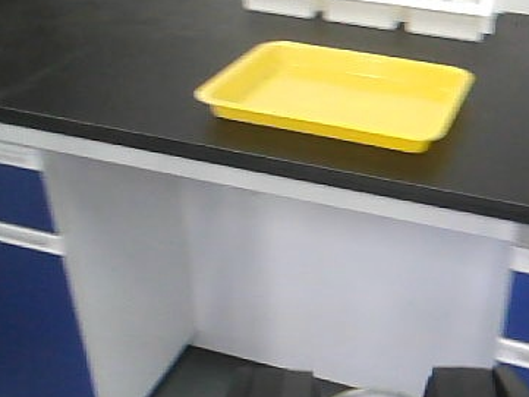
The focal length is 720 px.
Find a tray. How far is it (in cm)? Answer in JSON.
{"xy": [348, 95], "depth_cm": 104.4}
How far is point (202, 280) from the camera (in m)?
1.55
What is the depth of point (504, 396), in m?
0.11
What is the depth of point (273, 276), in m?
1.48
